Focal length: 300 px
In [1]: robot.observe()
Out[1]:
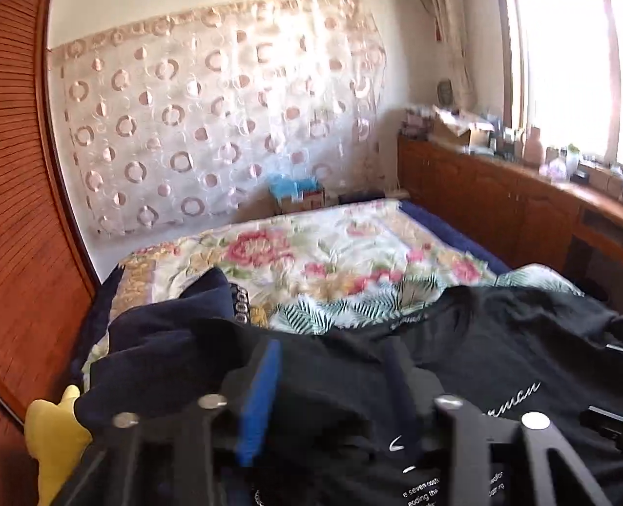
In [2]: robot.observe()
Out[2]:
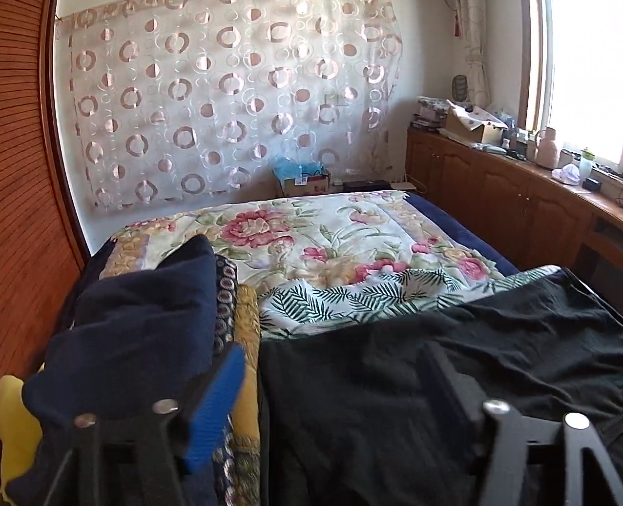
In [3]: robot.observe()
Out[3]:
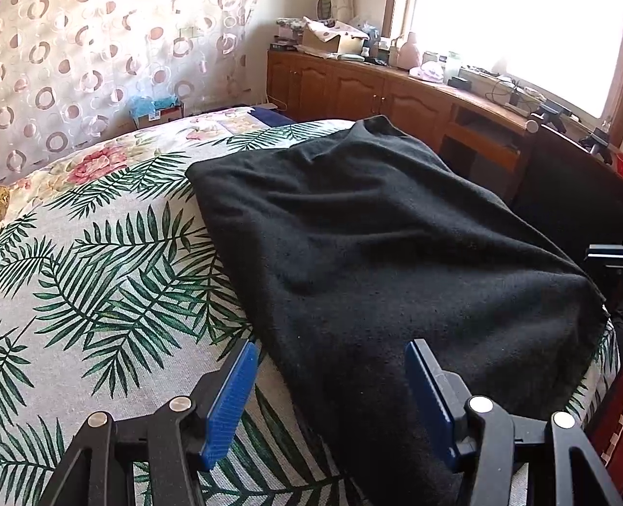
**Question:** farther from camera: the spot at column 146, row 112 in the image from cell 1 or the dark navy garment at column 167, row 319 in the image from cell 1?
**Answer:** the spot at column 146, row 112 in the image from cell 1

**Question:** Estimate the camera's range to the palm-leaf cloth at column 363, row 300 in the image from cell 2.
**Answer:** 0.71 meters

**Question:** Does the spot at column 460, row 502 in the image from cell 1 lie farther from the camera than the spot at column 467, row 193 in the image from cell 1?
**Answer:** no

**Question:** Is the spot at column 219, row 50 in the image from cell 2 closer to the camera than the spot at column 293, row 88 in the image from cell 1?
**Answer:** yes

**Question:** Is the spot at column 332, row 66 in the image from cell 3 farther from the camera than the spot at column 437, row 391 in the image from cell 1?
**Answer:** yes

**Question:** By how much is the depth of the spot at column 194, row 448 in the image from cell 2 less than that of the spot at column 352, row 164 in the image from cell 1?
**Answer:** 2.00 meters

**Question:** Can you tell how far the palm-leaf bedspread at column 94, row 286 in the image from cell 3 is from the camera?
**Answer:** 0.18 meters

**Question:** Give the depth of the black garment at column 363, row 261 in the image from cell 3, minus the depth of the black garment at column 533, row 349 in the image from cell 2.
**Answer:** -0.06 meters

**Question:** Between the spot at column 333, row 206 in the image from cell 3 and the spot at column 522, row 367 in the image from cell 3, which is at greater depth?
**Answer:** the spot at column 333, row 206 in the image from cell 3

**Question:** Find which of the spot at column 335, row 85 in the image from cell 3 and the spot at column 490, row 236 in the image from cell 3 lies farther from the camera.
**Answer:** the spot at column 335, row 85 in the image from cell 3

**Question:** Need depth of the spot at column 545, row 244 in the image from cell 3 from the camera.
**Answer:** 0.21 meters

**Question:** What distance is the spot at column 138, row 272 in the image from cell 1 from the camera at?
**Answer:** 1.02 meters

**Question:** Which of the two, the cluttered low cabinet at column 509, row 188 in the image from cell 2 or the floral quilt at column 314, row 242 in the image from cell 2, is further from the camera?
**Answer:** the cluttered low cabinet

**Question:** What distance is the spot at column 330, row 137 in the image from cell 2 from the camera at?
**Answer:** 1.89 meters

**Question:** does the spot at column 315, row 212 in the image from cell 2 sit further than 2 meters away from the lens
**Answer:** no

